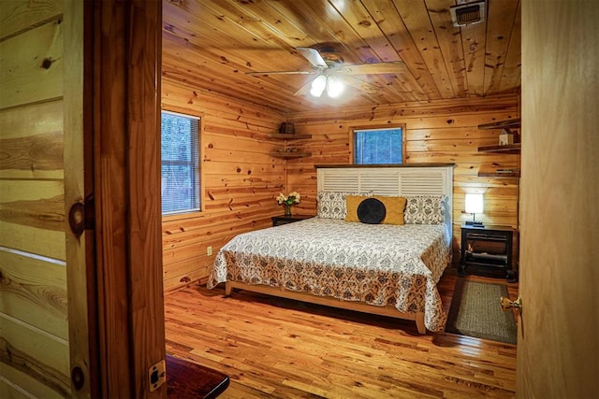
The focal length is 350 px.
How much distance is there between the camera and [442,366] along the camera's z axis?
92.5 inches

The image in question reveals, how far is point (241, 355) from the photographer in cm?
254

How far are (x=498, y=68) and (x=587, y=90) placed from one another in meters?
3.33

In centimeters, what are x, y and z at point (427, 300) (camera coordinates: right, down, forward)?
(101, 80, 278)

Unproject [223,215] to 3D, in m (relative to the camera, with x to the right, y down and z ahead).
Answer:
(-1.00, 0.21, 4.63)

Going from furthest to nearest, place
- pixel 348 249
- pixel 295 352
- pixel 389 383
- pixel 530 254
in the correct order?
1. pixel 348 249
2. pixel 295 352
3. pixel 389 383
4. pixel 530 254

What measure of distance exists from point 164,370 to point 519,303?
1.06 meters

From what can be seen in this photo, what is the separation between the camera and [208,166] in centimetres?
432

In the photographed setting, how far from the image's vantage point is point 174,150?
3.96 meters

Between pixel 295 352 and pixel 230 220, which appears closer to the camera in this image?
pixel 295 352

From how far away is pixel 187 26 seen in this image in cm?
245

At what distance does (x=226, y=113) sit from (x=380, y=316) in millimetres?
3120

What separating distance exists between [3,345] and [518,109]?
16.8 feet

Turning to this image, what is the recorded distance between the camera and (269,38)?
2641mm

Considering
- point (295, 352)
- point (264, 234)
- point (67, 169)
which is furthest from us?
point (264, 234)

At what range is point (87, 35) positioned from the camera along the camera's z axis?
2.04ft

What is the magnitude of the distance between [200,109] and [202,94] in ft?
0.61

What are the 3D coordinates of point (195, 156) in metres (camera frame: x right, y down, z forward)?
(-1.25, -0.51, 4.20)

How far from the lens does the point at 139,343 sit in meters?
0.71

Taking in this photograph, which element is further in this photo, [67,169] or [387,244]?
[387,244]

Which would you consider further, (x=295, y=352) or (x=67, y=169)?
(x=295, y=352)

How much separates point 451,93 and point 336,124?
5.62ft

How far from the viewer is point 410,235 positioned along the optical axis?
3742 millimetres
